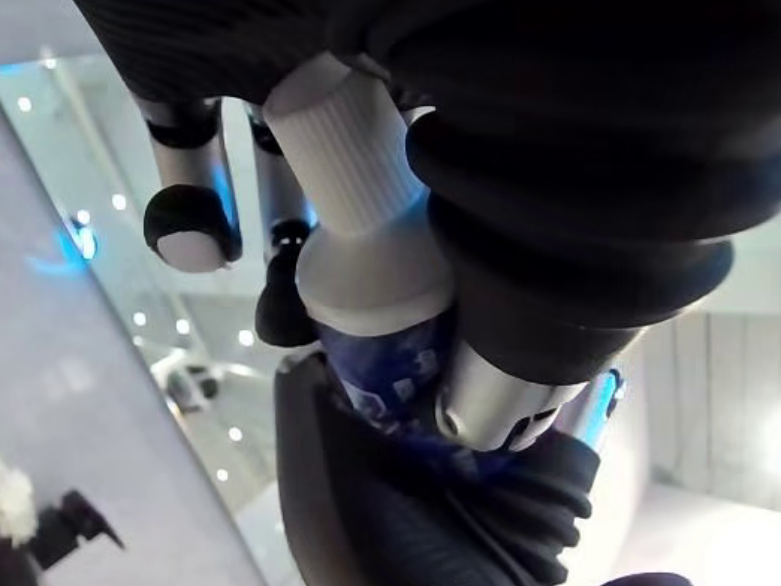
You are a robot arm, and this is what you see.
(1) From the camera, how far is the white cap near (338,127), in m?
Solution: The white cap near (338,127) sits about 0.082 metres away.
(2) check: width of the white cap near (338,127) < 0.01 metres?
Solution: Nope.
